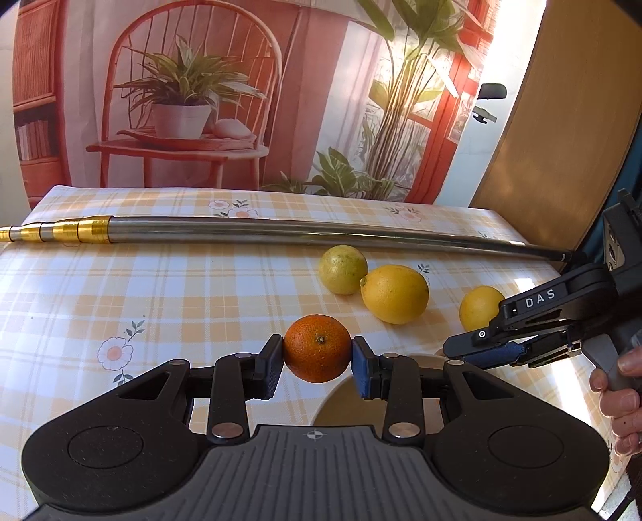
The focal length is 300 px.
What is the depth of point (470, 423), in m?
0.058
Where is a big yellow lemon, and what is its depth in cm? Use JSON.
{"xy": [395, 293], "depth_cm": 25.1}
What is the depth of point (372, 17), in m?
0.471
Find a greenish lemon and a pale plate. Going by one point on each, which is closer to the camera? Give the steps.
Greenish lemon: at (343, 269), depth ≈ 27.4 cm
Pale plate: at (341, 405), depth ≈ 18.4 cm
Comparison: 18.4 < 27.4
Answer: pale plate
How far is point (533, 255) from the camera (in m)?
0.457
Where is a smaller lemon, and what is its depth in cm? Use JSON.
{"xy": [480, 307], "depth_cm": 26.1}
